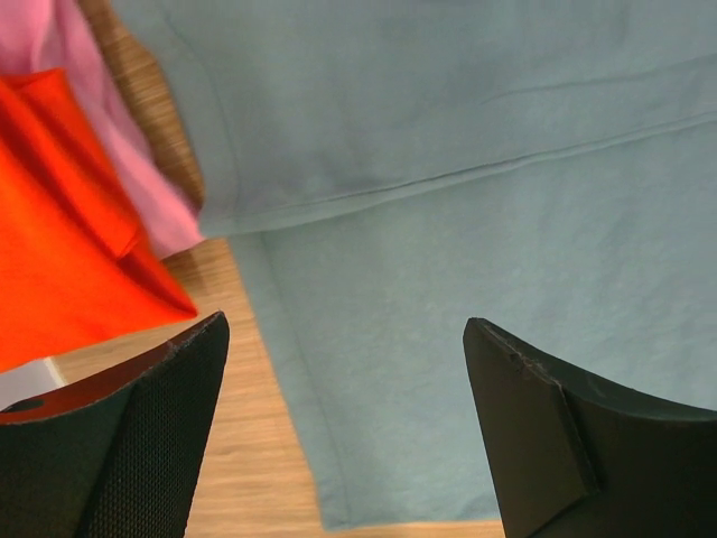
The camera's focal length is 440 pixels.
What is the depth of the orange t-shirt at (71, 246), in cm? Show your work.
Real span ≈ 14.0 cm
Endpoints: (23, 77), (98, 341)
Apparent span = √((98 - 23)² + (341 - 77)²) = 274 px
Distance from the camera = focal length · real span / apparent span = 440 · 14.0 / 274 = 22.5 cm
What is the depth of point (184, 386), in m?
0.110
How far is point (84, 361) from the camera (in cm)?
33.3
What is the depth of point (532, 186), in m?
0.220
